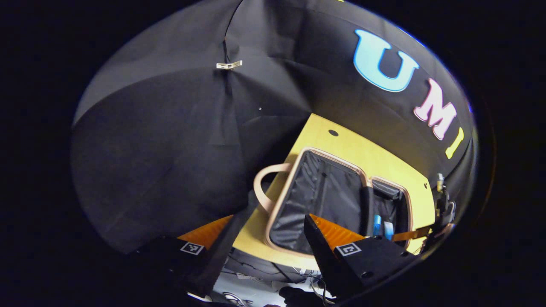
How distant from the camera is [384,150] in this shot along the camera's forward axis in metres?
0.599

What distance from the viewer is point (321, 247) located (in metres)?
0.081

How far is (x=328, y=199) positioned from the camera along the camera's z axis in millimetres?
305

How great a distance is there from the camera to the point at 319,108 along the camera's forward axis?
0.624 meters

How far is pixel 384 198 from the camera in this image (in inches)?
13.53

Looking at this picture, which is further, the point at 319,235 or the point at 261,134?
the point at 261,134

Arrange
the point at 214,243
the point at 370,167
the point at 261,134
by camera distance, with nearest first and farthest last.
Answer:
1. the point at 214,243
2. the point at 370,167
3. the point at 261,134

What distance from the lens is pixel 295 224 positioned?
242 mm

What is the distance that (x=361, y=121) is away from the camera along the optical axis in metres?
0.563

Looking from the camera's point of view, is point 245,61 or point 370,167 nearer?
point 245,61

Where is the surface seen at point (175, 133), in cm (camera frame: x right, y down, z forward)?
(-28.0, -7.4, 30.4)

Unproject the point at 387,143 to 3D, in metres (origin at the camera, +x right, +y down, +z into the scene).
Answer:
(0.612, -0.082, 0.572)

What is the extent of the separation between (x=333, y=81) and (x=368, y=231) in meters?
0.615

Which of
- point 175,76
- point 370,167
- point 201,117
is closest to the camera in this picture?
point 175,76

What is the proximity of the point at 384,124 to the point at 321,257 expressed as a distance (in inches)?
27.76

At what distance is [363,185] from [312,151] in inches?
8.02

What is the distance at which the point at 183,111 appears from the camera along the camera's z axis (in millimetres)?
316

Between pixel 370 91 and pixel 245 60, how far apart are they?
20.59 inches

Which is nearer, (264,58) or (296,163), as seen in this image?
(296,163)

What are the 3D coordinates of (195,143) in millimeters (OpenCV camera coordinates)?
(-248, -46, 375)

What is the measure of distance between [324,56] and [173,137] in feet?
2.039

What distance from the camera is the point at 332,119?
0.640m

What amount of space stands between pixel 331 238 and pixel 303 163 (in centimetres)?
27.9
